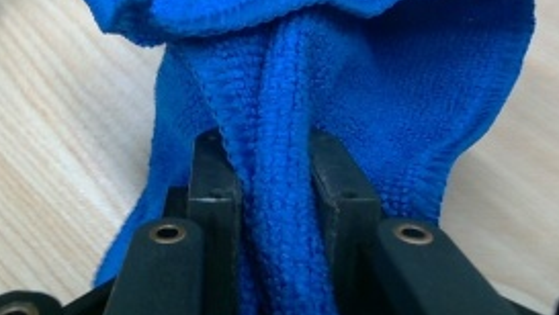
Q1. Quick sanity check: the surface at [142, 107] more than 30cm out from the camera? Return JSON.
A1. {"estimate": false}

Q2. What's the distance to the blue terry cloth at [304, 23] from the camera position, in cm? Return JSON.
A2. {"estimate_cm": 8.9}

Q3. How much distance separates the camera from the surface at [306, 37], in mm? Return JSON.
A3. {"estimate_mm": 89}

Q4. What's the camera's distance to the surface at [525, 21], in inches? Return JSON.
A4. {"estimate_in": 4.5}

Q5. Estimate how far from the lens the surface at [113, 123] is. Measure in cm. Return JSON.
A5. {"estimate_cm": 16.4}

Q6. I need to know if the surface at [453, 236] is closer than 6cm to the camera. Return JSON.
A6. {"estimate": false}

